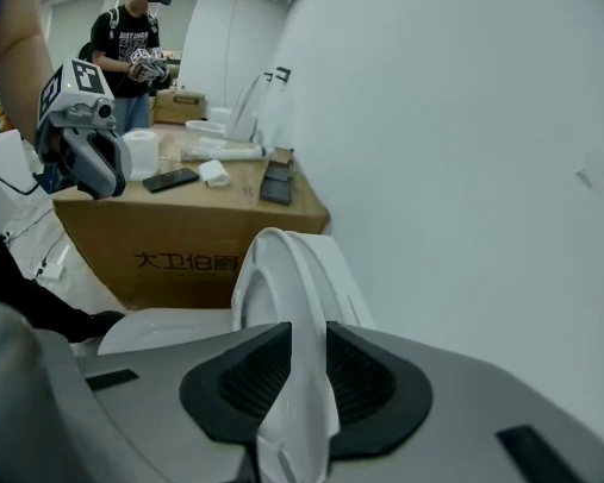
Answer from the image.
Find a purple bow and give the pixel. Not in view.
